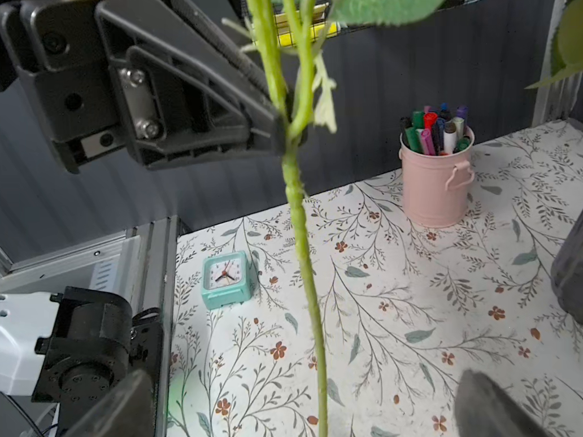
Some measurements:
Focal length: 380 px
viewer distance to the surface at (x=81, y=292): 36.3cm
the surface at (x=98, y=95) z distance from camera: 14.6cm
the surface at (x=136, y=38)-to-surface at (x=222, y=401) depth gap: 29.9cm
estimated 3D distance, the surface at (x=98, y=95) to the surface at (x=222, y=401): 35.6cm
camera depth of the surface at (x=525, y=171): 57.7cm
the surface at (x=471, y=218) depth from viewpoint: 53.3cm
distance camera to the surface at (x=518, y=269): 45.9cm
